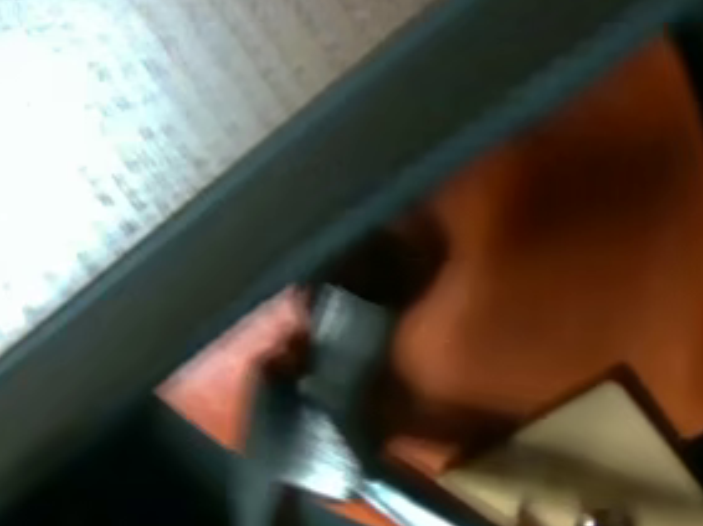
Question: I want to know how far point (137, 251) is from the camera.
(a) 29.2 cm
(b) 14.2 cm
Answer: (b)

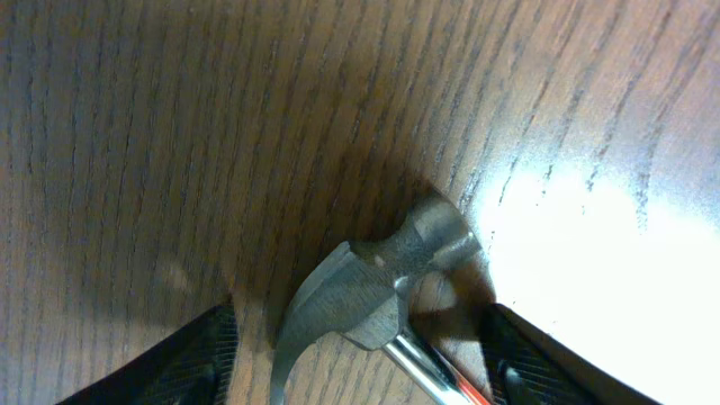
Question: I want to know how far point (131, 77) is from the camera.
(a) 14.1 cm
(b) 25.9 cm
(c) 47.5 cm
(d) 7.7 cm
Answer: (d)

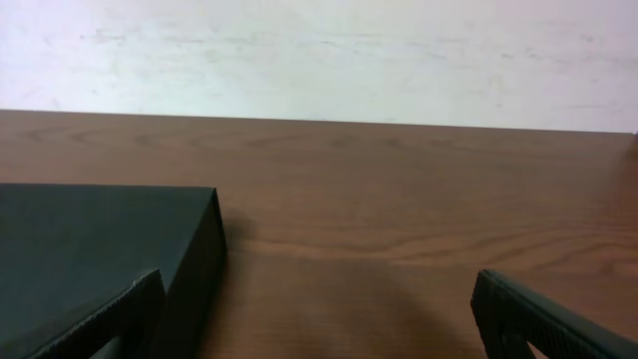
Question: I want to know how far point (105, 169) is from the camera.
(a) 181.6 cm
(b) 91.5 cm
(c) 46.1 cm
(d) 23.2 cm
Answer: (c)

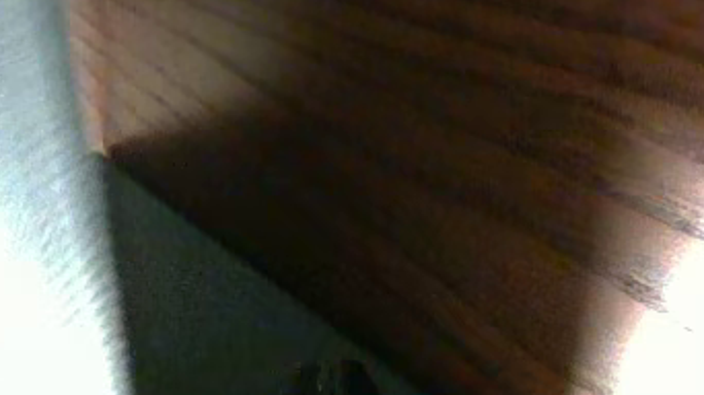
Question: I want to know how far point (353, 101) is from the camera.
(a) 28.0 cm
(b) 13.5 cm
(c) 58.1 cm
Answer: (b)

